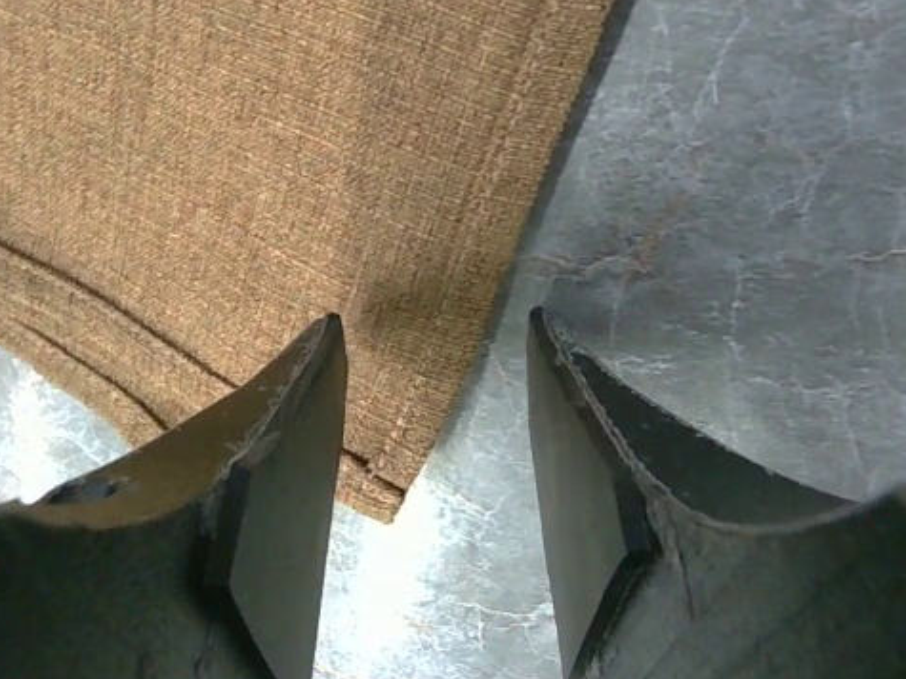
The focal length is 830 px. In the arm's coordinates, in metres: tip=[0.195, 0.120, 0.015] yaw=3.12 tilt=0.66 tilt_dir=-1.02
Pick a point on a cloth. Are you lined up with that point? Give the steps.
Cloth: pixel (136, 39)
Where the gripper would land if it went straight down: (448, 320)
Error right in the image ≈ -0.065 m
Error up in the image ≈ 0.050 m
Image right, in the arm's axes = (cos(yaw), sin(yaw)) = (cos(3.12), sin(3.12)) = (-1.000, 0.022)
Image up, in the arm's axes = (-sin(yaw), cos(yaw)) = (-0.022, -1.000)
Move = error right * image right + error up * image up = -0.065 * (-1.000, 0.022) + 0.050 * (-0.022, -1.000) = (0.064, -0.051) m
Goal = tip + move = (0.195, 0.120) + (0.064, -0.051) = (0.259, 0.069) m
Distance to move = sqrt(0.064^2 + (-0.051)^2) = 0.082 m
Lined up (within 0.02 m)? 0.082 >= 0.02, so no
